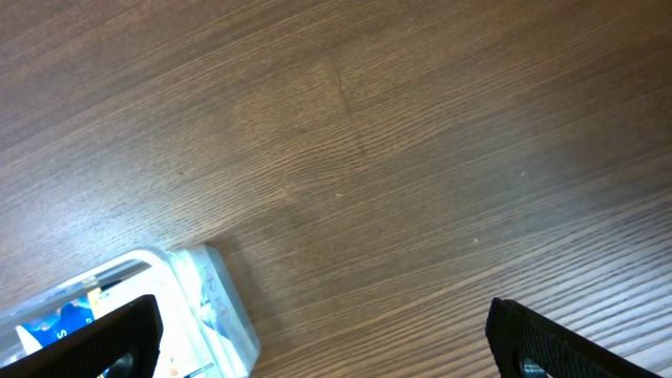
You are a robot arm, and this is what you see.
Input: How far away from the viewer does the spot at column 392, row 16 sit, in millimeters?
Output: Roughly 294mm.
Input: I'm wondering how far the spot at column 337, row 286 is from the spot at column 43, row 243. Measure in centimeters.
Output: Close to 27.2cm.
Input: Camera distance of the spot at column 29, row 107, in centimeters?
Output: I'd estimate 31.4cm.
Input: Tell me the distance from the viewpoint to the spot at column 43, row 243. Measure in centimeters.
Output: Roughly 30.9cm.
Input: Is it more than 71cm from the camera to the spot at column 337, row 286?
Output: No.
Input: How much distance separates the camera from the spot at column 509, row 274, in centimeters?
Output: I'd say 28.3cm.
